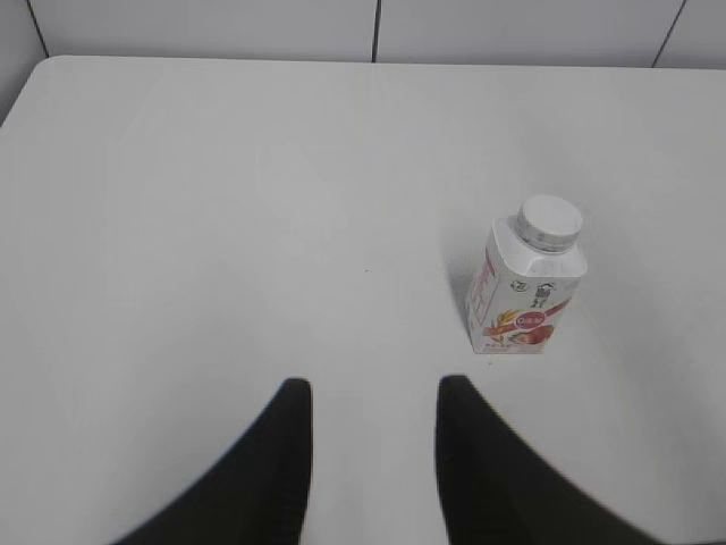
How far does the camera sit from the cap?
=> About 33.9cm.
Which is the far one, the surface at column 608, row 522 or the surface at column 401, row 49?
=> The more distant is the surface at column 401, row 49.
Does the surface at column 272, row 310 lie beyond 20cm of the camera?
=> Yes
